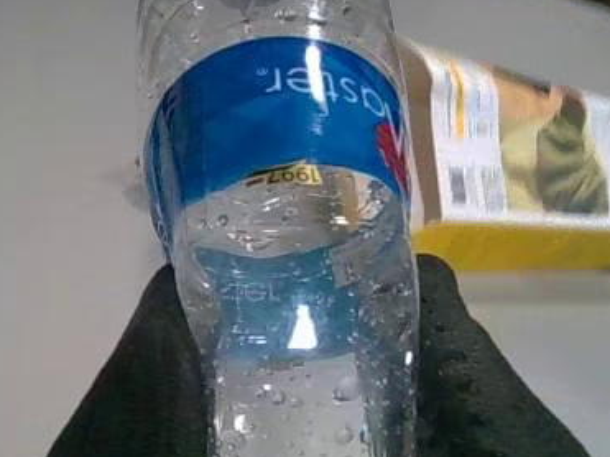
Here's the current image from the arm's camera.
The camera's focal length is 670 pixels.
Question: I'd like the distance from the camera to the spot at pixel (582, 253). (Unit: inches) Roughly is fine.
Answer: ~12 in

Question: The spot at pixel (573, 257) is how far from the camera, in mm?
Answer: ~308 mm

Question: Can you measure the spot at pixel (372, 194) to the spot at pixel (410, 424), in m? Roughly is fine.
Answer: ~0.03 m

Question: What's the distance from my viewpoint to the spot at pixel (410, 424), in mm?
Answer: ~74 mm

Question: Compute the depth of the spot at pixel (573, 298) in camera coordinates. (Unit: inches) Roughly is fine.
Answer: ~12 in

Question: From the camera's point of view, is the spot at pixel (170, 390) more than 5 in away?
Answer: no

